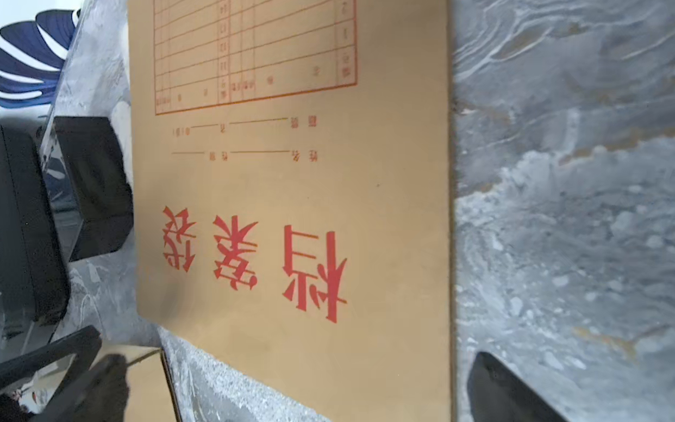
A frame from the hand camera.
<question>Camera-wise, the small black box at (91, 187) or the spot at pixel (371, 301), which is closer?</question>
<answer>The closer one is the spot at pixel (371, 301).</answer>
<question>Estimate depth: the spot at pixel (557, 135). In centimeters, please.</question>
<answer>Estimated at 11.4 cm.</answer>
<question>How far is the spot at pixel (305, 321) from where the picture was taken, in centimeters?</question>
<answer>The spot at pixel (305, 321) sits about 18.7 cm away.</answer>
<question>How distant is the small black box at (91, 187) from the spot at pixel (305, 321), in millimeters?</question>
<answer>About 221 mm apart.</answer>
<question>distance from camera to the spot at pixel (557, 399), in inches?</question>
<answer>About 5.0 in.</answer>
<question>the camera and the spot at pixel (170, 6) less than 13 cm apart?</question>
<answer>No</answer>
